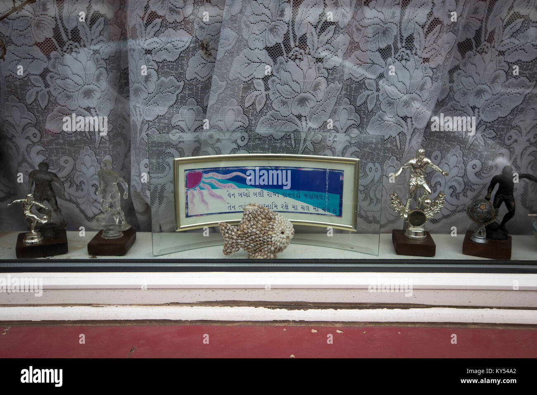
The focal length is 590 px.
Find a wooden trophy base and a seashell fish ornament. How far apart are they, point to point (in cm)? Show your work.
Wooden trophy base: at (43, 246), depth ≈ 81.2 cm
Seashell fish ornament: at (257, 233), depth ≈ 80.0 cm
Difference in the image plane ≈ 29.7 cm
Depth difference = 81.2 - 80.0 = 1.2 cm
Total distance = sqrt(difference in the image plane^2 + depth difference^2) = sqrt(29.7^2 + 1.2^2) = 29.7 cm
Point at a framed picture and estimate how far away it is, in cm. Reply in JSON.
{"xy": [267, 189], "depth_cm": 83.8}
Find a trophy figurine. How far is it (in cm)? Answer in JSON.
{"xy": [419, 214], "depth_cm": 83.0}
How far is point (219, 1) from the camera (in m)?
0.81
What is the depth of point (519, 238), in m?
0.88
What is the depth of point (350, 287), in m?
0.80
